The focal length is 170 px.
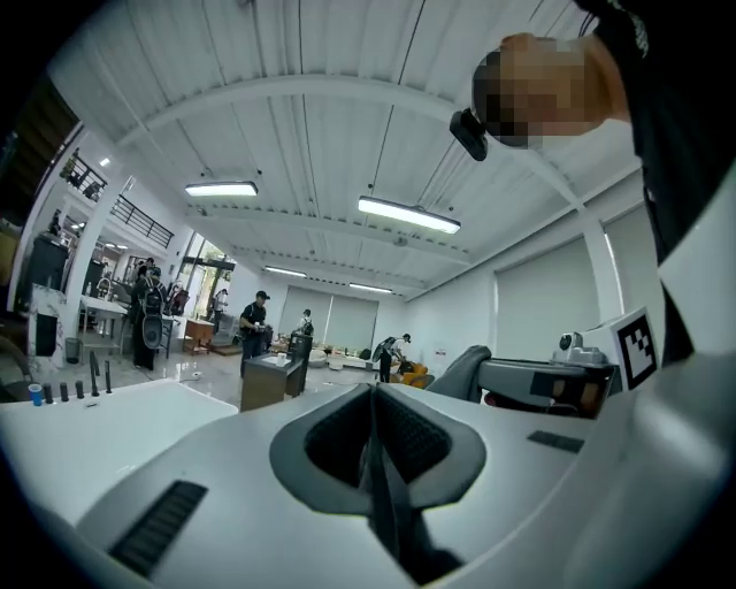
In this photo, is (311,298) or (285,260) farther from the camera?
(311,298)

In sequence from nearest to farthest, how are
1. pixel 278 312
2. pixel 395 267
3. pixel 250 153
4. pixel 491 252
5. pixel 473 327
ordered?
1. pixel 250 153
2. pixel 491 252
3. pixel 473 327
4. pixel 395 267
5. pixel 278 312

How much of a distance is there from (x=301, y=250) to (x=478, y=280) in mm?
3871

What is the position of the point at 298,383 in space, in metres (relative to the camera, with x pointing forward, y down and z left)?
(2.291, 1.283, 1.062)

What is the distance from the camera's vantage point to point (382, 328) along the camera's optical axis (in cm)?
509.2

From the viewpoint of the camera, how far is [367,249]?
344.0 cm

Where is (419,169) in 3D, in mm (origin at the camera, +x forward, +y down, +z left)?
(1548, -1318, -500)

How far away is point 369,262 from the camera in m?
4.10

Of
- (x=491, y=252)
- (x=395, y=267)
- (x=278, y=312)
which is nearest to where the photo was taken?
(x=491, y=252)

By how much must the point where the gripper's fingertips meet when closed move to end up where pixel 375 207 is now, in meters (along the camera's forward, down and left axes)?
(1.667, -1.019, -0.040)

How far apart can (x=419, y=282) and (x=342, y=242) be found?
2.41 meters

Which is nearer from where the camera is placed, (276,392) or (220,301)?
(276,392)

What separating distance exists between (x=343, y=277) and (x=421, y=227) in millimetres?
2908

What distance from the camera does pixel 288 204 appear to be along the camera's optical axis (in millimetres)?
2364

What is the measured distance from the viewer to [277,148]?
4.671 feet

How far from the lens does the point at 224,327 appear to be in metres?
4.72

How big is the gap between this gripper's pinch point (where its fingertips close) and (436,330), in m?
4.25

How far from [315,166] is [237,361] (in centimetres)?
448.9

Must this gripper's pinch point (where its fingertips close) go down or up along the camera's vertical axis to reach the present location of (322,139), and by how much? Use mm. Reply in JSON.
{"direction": "up", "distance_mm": 1591}

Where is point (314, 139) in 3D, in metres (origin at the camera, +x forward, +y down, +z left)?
(1.336, -1.549, 0.558)

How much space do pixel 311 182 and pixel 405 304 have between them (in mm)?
4164

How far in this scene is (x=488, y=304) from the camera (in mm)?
2632

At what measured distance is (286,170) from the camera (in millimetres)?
1735

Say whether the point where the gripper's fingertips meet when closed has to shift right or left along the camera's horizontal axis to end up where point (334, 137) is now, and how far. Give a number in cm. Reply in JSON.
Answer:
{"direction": "left", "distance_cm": 36.1}

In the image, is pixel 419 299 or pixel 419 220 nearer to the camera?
pixel 419 220

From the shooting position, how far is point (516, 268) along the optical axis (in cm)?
223.5

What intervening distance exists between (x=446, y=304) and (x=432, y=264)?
99.0 centimetres
